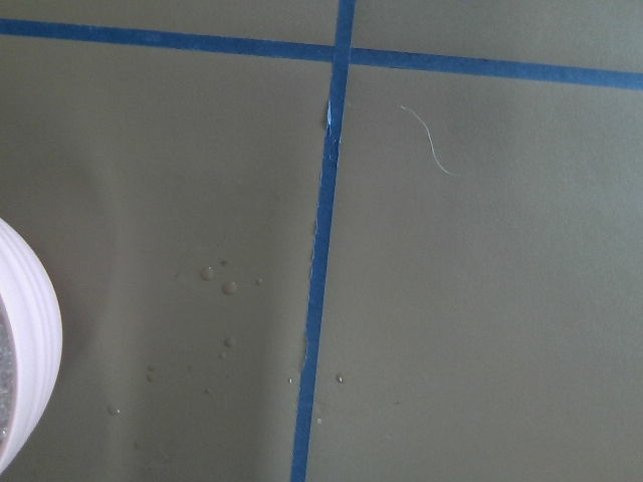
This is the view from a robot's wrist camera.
The point at <166, 130>: less than 15cm from camera? Write 1 for yes and 0 for no.
Answer:
0
Determine the distance from the point at <166, 130> to the point at <441, 227>. Answer in a sentence.
Answer:
Between the point at <166, 130> and the point at <441, 227>, the distance is 18.7cm.
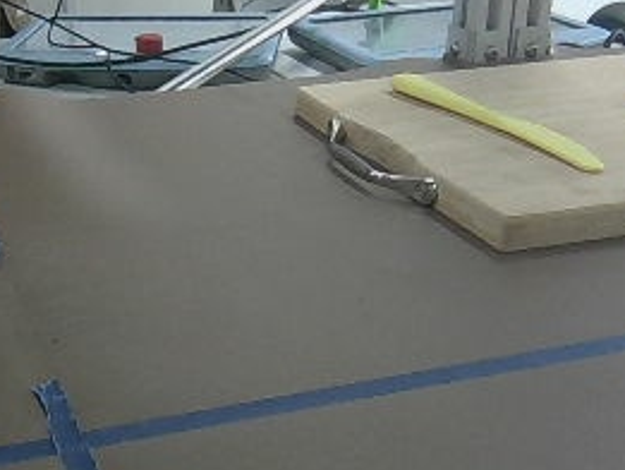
The point at <475, 181>: less than 90cm from camera? Write 1 for yes and 0 for no.
Answer:
1
Determine the distance from the point at <549, 291> to the point at <365, 240>. Answer in a sentence.
Answer:
Between the point at <549, 291> and the point at <365, 240>, the distance is 8.6cm.
